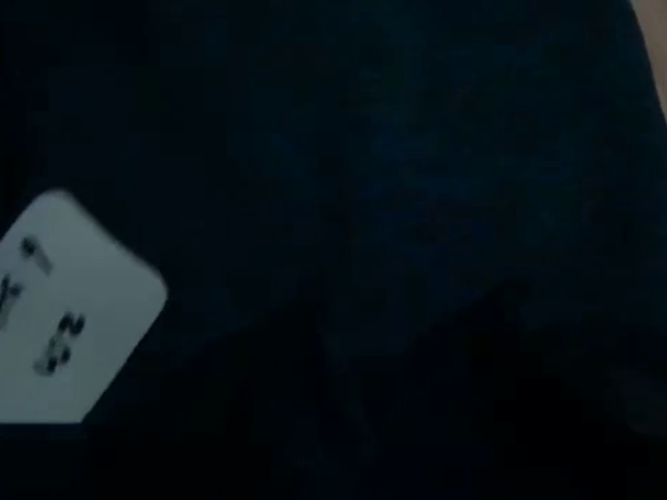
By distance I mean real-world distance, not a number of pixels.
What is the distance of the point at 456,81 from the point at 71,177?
0.107 meters

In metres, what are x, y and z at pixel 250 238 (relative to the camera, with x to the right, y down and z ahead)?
(-0.021, -0.003, 0.117)

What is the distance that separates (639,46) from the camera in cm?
11.6

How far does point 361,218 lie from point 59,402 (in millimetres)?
89

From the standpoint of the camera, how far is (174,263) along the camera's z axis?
4.61 inches

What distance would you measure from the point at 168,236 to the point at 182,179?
16mm

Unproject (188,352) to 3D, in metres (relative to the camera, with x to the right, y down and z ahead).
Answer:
(-0.037, 0.026, 0.114)

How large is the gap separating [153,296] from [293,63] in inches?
2.86

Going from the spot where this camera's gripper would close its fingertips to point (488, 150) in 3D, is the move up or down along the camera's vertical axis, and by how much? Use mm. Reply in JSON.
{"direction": "up", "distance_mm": 45}

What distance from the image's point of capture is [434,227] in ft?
0.377

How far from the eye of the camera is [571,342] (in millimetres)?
105

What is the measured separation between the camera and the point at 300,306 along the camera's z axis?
0.372 ft

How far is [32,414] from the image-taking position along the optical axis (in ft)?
0.369

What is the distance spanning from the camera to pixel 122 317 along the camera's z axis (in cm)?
11.6

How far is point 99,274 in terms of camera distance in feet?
0.386

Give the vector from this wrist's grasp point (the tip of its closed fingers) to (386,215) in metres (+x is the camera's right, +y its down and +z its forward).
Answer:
(0.002, -0.028, 0.007)

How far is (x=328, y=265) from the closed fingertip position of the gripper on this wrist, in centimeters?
2.1

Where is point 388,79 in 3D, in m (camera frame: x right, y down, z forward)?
(0.015, -0.046, 0.121)

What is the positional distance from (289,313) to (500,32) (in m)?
0.094

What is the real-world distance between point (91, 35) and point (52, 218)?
0.053 m

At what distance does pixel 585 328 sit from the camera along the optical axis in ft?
0.346

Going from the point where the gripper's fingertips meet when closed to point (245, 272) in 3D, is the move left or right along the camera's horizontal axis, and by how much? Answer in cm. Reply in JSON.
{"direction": "left", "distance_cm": 3.5}
